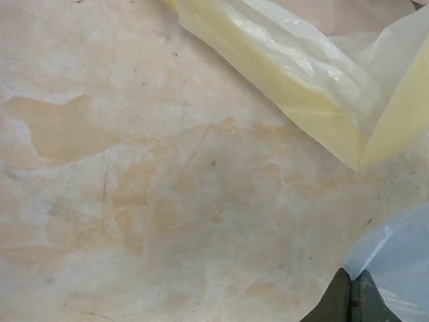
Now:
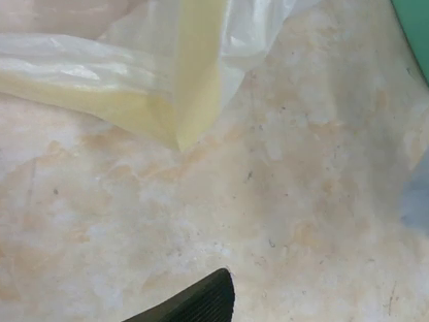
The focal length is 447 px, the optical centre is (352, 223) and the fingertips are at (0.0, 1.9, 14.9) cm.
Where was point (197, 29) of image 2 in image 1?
out of view
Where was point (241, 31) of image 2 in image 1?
out of view
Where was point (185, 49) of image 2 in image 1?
[412, 78]
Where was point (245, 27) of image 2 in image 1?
out of view
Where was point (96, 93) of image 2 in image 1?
[301, 87]
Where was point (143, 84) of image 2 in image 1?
[345, 96]
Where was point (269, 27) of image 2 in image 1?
out of view
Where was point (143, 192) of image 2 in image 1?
[281, 197]
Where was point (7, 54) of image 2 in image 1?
[265, 19]
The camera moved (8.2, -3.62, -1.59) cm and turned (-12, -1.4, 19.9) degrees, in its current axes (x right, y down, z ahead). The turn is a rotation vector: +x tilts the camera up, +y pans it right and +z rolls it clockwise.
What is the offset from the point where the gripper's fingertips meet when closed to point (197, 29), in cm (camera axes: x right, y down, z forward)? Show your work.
Same point in image 1: out of view, so can't triangulate
Depth: about 20.5 cm
Right of the camera = (x - centre x) * depth / focal length = (197 - 352) * 20.5 / 447 = -7.1 cm
Down from the camera = (y - centre y) * depth / focal length = (29 - 223) * 20.5 / 447 = -8.9 cm
From the fingertips = (right, down, depth) - fingertips = (-7.1, -8.9, 20.5) - (0.0, 1.9, 14.9) = (-7.1, -10.8, 5.6) cm
If I closed now, would that point be between the fingertips? no
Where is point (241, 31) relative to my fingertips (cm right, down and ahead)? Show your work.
Same point in image 1: out of view, so can't triangulate
Depth: about 20.0 cm
Right of the camera = (x - centre x) * depth / focal length = (241 - 352) * 20.0 / 447 = -5.0 cm
Down from the camera = (y - centre y) * depth / focal length = (31 - 223) * 20.0 / 447 = -8.6 cm
From the fingertips = (right, down, depth) - fingertips = (-5.0, -8.6, 20.0) - (0.0, 1.9, 14.9) = (-5.0, -10.5, 5.1) cm
If I closed now, would that point be between the fingertips? no
